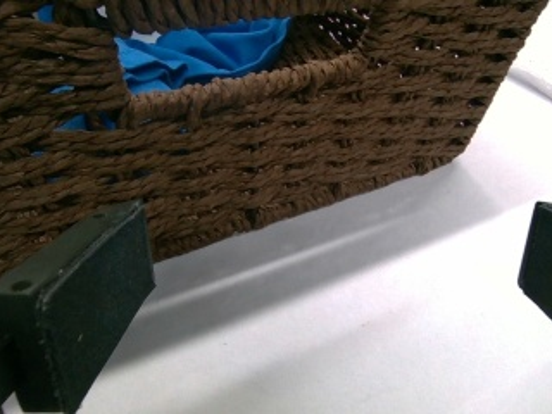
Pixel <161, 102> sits 4 inches from the camera.
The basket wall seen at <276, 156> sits 6 inches from the camera.
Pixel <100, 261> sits 3 inches from the camera.
